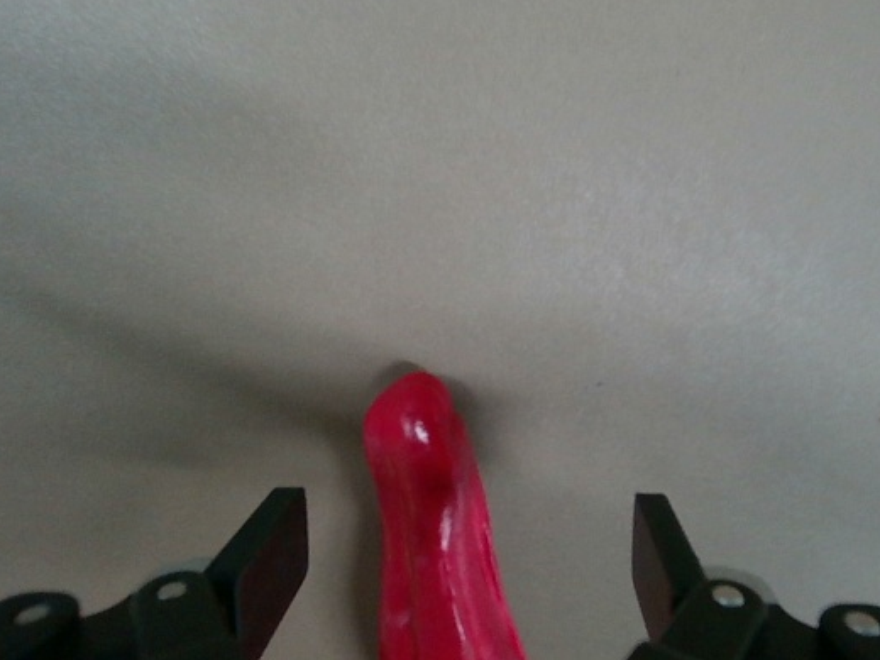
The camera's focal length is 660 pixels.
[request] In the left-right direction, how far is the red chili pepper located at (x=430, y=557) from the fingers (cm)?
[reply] Should be 1.1 centimeters to the left.
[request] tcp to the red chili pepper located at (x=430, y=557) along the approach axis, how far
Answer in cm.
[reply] Around 0.9 centimeters forward.
